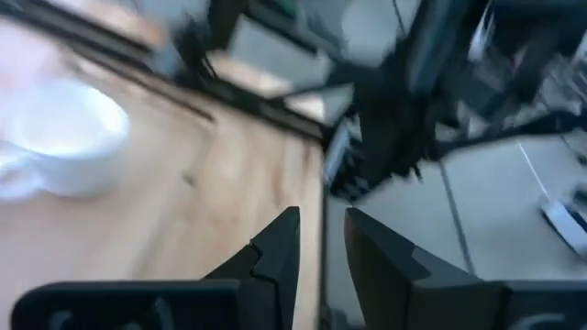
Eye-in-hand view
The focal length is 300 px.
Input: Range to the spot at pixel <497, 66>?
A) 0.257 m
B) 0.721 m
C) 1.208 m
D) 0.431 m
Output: A
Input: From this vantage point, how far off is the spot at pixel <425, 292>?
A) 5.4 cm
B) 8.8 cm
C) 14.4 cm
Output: A
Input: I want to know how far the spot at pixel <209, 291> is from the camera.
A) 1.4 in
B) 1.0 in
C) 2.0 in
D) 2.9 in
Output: A
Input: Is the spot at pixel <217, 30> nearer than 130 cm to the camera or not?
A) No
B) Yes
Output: B
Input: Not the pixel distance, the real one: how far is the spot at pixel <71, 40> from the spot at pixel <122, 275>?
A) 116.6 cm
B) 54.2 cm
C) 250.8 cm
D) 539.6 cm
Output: B
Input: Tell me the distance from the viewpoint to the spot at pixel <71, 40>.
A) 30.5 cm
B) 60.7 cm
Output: B
